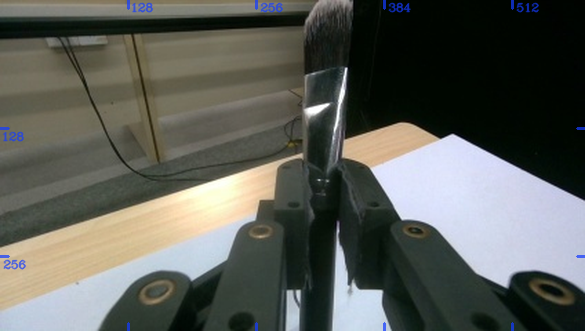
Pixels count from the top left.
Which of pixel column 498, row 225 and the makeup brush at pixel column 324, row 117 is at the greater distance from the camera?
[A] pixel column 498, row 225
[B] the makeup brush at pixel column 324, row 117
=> [A]
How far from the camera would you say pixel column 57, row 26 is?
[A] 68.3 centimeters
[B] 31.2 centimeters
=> [A]
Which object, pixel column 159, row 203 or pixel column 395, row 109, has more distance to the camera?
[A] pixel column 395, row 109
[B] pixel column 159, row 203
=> [A]
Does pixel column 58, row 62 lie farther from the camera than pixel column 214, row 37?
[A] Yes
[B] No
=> [B]
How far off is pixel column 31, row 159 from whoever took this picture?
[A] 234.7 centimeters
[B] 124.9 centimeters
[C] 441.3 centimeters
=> [B]
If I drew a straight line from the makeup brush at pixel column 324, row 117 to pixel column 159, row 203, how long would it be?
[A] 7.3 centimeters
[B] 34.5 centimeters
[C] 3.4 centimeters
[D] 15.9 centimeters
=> [B]
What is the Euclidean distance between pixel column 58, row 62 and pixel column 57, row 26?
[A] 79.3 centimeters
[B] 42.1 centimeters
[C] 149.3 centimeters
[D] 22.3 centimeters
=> [B]
